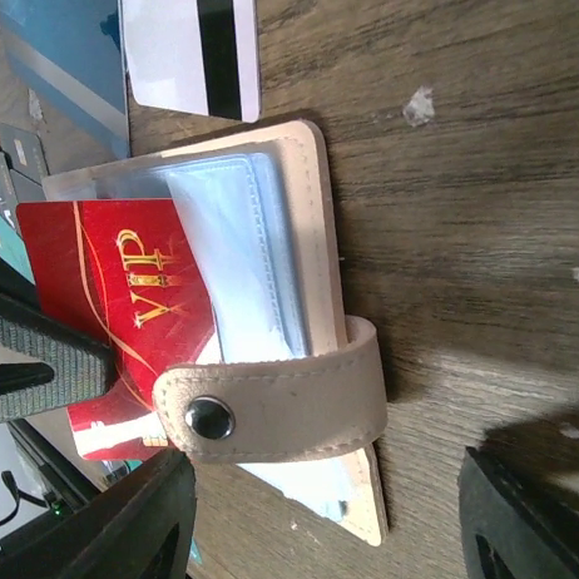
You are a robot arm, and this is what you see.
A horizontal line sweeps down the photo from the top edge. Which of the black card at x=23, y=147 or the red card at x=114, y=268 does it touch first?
the black card
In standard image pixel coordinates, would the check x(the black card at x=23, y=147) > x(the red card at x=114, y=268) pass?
no
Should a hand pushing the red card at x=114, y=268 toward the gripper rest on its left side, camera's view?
yes
